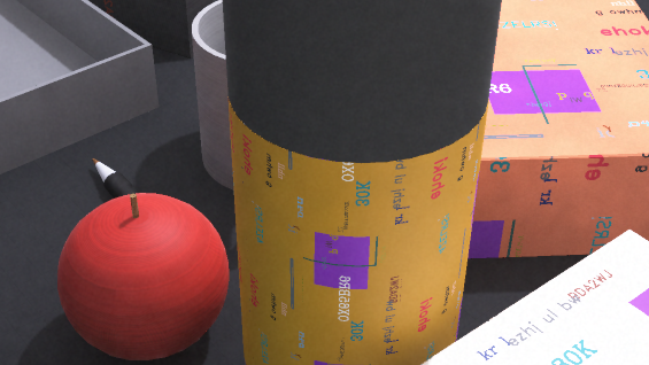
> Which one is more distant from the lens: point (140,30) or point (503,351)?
That's point (140,30).
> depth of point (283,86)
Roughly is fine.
Roughly 0.24 meters.
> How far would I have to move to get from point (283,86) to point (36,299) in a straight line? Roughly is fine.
It's about 0.22 meters.
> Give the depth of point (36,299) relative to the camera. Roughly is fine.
0.42 meters from the camera.
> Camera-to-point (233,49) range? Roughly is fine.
I'd estimate 0.25 meters.
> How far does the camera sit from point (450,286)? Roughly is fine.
The camera is 0.30 meters from point (450,286).
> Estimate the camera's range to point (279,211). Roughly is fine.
It's 0.27 meters away.
